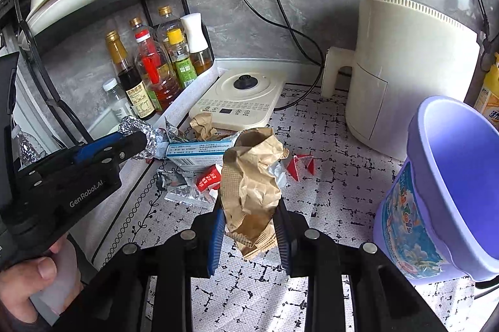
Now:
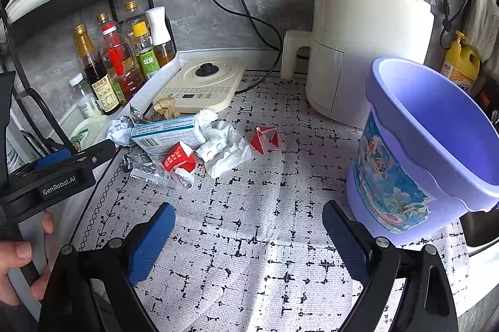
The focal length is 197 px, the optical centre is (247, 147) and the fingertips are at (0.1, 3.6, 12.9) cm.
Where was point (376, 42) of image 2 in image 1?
[419, 72]
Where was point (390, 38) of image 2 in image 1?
[433, 69]
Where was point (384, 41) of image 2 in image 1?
[427, 71]
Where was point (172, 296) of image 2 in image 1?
[195, 309]
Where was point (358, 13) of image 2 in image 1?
[404, 40]
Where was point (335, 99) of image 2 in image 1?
[374, 129]
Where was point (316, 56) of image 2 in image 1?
[358, 82]
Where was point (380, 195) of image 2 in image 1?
[402, 246]
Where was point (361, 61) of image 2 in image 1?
[403, 91]
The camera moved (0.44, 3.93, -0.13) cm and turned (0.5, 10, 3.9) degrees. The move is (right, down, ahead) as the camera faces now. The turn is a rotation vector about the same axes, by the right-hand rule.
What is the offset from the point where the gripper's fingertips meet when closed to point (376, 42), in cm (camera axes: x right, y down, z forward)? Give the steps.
Same point in image 1: (419, 72)
Lens distortion: too large to triangulate
Depth ≈ 19.6 cm
Right of the camera ≈ 17.4 cm
Down from the camera ≈ -14.2 cm
From the fingertips = (right, down, depth) − fingertips = (17.4, -14.2, 19.6) − (0.1, 3.6, 12.9) = (17.3, -17.8, 6.7) cm
Is that point where the fingertips would close? no
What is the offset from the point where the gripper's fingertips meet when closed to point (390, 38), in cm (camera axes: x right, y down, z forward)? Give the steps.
Same point in image 1: (433, 69)
Lens distortion: too large to triangulate
Depth ≈ 18.2 cm
Right of the camera ≈ 19.2 cm
Down from the camera ≈ -14.7 cm
From the fingertips = (right, down, depth) − fingertips = (19.2, -14.7, 18.2) − (0.1, 3.6, 12.9) = (19.1, -18.3, 5.3) cm
Is that point where the fingertips would close? no
